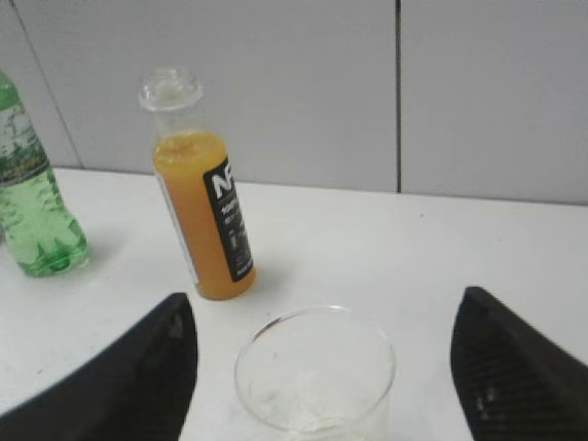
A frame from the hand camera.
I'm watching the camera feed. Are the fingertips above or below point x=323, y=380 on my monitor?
above

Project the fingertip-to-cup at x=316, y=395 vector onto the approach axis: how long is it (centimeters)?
14.4 cm

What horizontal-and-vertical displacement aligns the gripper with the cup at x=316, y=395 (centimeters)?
left by 0.4 cm, down by 15.2 cm

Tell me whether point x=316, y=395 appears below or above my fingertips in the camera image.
below

